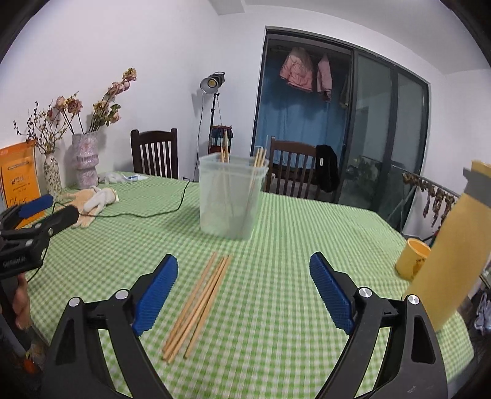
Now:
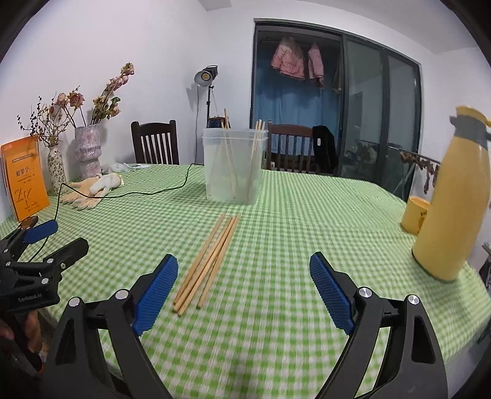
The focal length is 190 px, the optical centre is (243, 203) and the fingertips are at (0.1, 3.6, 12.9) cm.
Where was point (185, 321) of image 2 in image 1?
[174, 368]
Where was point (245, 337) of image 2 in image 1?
[225, 388]
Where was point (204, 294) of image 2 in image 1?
[191, 344]
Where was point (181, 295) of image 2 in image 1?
[170, 343]
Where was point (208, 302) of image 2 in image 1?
[195, 352]
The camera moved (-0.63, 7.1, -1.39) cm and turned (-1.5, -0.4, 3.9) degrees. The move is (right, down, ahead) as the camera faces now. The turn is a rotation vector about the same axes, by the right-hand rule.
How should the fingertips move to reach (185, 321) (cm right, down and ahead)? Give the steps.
Same point in image 1: (174, 368)
Lens distortion: too large to triangulate
Estimated depth: about 16.6 cm
Right of the camera: about -6.1 cm
Down from the camera: about 12.5 cm
Offset = (right, down, depth) - fingertips = (-6.1, 12.5, 16.6) - (0.1, 3.6, 12.9) = (-6.2, 8.9, 3.7) cm
If I closed now, would that point be between the fingertips? no
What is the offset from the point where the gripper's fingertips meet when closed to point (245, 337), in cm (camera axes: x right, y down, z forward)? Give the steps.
Same point in image 1: (225, 388)
Lens distortion: too large to triangulate
Estimated depth: about 15.4 cm
Right of the camera: about 0.2 cm
Down from the camera: about 13.4 cm
Offset = (right, down, depth) - fingertips = (0.2, 13.4, 15.4) - (0.1, 3.6, 12.9) = (0.1, 9.8, 2.5) cm
If I closed now, would that point be between the fingertips? no
